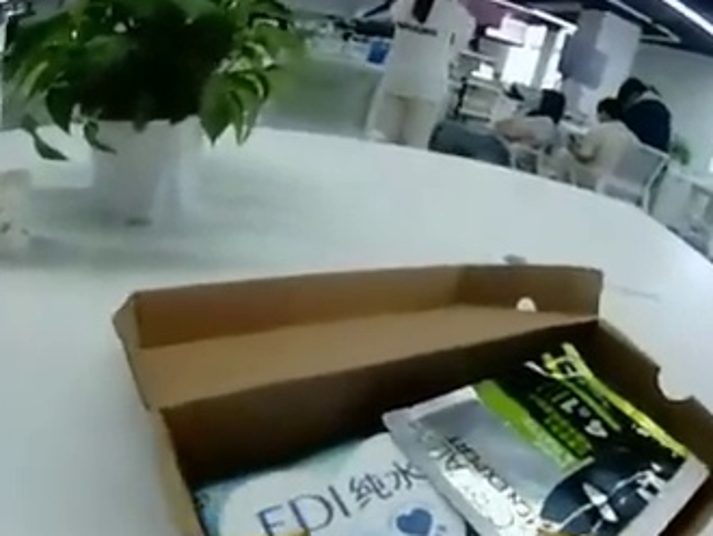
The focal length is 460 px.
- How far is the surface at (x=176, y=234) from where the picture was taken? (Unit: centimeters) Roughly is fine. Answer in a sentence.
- The surface at (x=176, y=234) is at a depth of 49 cm.
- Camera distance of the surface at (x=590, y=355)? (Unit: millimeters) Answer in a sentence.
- The surface at (x=590, y=355) has a depth from the camera of 291 mm.
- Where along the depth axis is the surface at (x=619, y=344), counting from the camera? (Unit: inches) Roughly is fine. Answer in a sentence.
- The range from the camera to the surface at (x=619, y=344) is 11 in.
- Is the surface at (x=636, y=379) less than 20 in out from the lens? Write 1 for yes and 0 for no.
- 1
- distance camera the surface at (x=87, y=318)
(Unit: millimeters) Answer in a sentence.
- In camera coordinates, the surface at (x=87, y=318) has a depth of 341 mm.
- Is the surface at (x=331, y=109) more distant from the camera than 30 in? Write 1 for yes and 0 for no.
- 1
